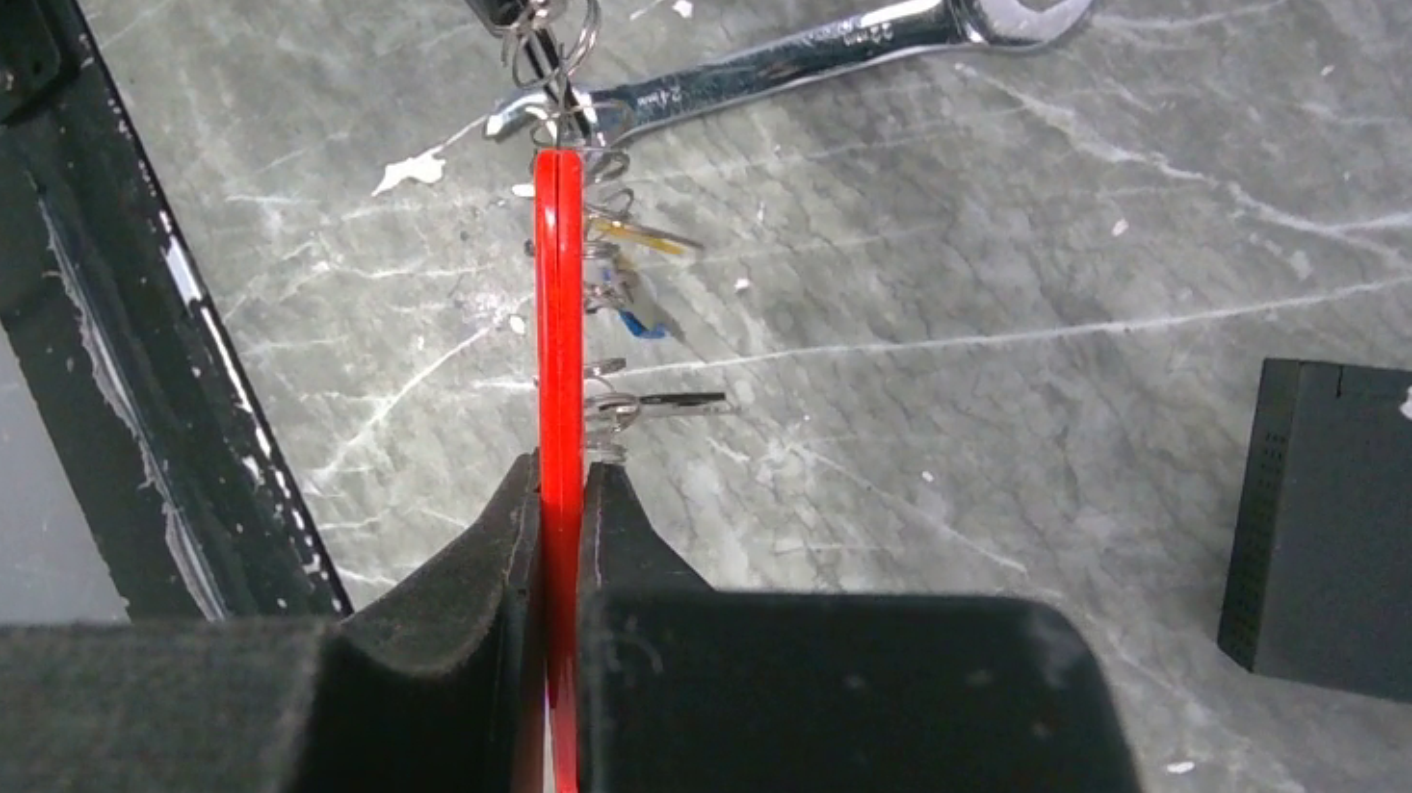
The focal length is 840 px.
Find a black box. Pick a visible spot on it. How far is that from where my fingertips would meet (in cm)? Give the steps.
Where the fingertips would meet: pixel (577, 478), depth ≈ 14.9 cm
Black box: pixel (1318, 588), depth ≈ 25.2 cm
Forward = object depth - fingertip depth = 25.2 - 14.9 = 10.3 cm
Right of the fingertips ≈ 22.2 cm
Down from the fingertips ≈ 4.7 cm
Straight-line distance = sqrt(forward^2 + right^2 + down^2) = sqrt(10.3^2 + 22.2^2 + 4.7^2) = 24.9 cm
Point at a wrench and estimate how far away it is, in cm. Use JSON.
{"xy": [966, 16], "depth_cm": 29.3}
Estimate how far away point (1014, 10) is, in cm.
28.4
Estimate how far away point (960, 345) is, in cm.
30.2
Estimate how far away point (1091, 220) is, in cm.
28.8
